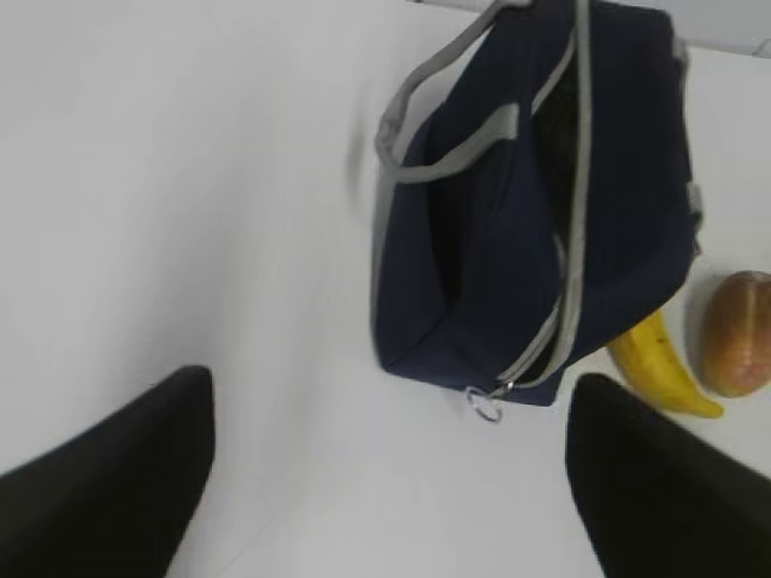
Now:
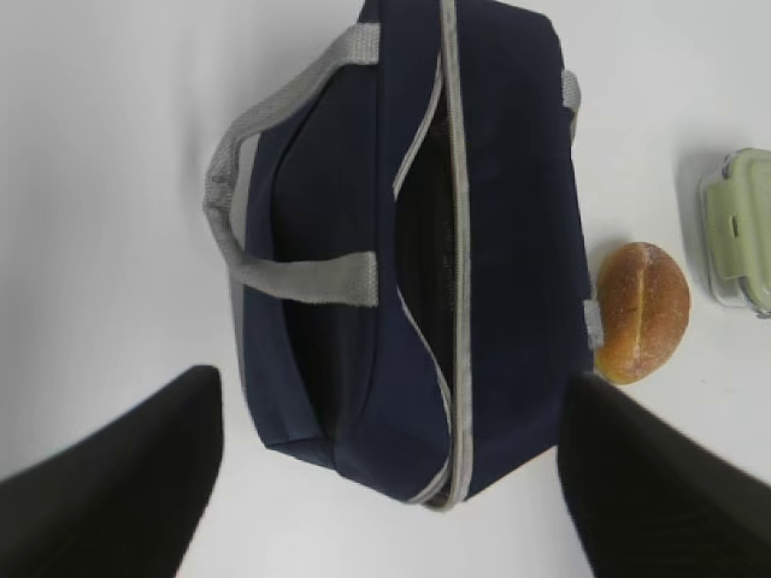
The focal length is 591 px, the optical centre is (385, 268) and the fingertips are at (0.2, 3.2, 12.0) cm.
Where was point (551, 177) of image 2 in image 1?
[662, 97]
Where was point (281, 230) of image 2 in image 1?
[426, 153]
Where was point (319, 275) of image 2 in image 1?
[466, 146]
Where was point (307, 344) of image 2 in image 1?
[440, 232]
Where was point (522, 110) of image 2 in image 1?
[637, 54]
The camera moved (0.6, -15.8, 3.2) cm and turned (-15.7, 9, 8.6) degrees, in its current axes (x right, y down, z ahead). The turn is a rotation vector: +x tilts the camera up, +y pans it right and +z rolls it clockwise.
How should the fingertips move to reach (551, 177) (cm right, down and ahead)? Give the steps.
In image 1: (662, 97)
Lens distortion: small
With the camera's turn undone = (662, 97) rotated by (15.7, -9, -8.6) degrees = (542, -119)
Disparity in y = -119 - 177 = -296 px
Pixels from centre = -119 - 268 = -387 px
Depth = (focal length * move down - pixels from centre * move ahead) / disparity = (591 * (-15.8) - (-387) * 3.2) / (-296) = (-9337.8 - (-1238.4)) / (-296) = -8099.4 / (-296) = 27.4 cm
Right of the camera = (x - centre x) * depth / focal length = (551 - 385) * 27.4 / 591 = 7.7 cm
Down from the camera = (y - centre y) * depth / focal length = (177 - 268) * 27.4 / 591 = -4.2 cm
From the fingertips = (right, down, depth) - fingertips = (7.7, -4.2, 27.4) - (0.2, 3.2, 12.0) = (7.5, -7.4, 15.4) cm
Between the fingers? no
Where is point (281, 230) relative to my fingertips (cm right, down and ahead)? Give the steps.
In image 1: (426, 153)
Lens distortion: small
With the camera's turn undone = (426, 153) rotated by (15.7, -9, -8.6) degrees = (300, -28)
Disparity in y = -28 - 230 = -258 px
Pixels from centre = -28 - 268 = -296 px
Depth = (focal length * move down - pixels from centre * move ahead) / disparity = (591 * (-15.8) - (-296) * 3.2) / (-258) = (-9337.8 - (-947.2)) / (-258) = -8390.6 / (-258) = 32.5 cm
Right of the camera = (x - centre x) * depth / focal length = (281 - 385) * 32.5 / 591 = -5.7 cm
Down from the camera = (y - centre y) * depth / focal length = (230 - 268) * 32.5 / 591 = -2.1 cm
From the fingertips = (right, down, depth) - fingertips = (-5.7, -2.1, 32.5) - (0.2, 3.2, 12.0) = (-5.9, -5.3, 20.5) cm
Between the fingers? no
